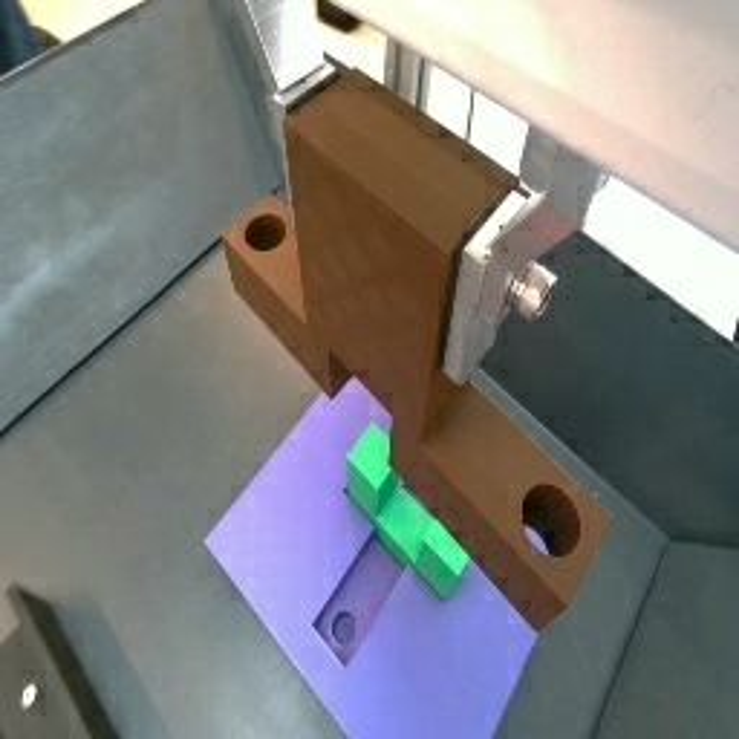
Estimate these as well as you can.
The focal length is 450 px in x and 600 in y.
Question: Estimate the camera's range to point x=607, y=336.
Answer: about 38.8 centimeters

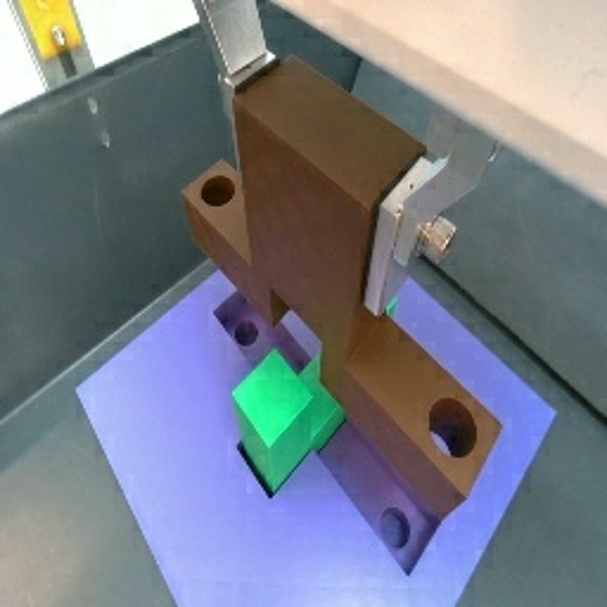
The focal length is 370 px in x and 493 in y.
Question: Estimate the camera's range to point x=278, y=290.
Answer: about 17.2 centimeters

